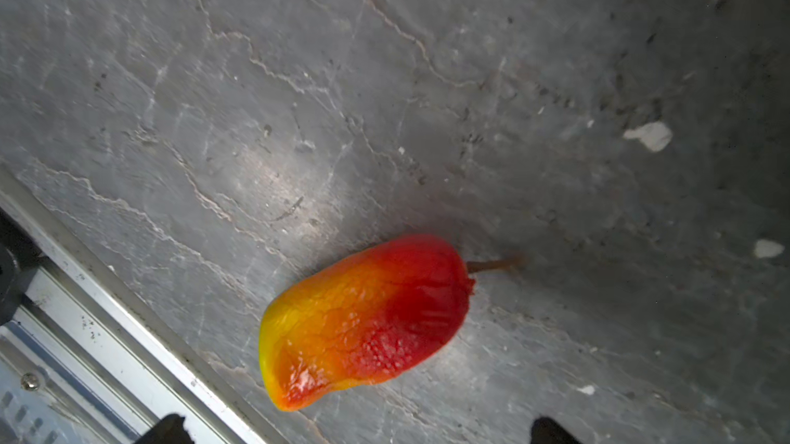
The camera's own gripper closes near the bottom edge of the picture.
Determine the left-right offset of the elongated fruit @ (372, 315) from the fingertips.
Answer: That's 0.3cm to the right.
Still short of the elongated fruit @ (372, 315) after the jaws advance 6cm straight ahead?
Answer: Nope
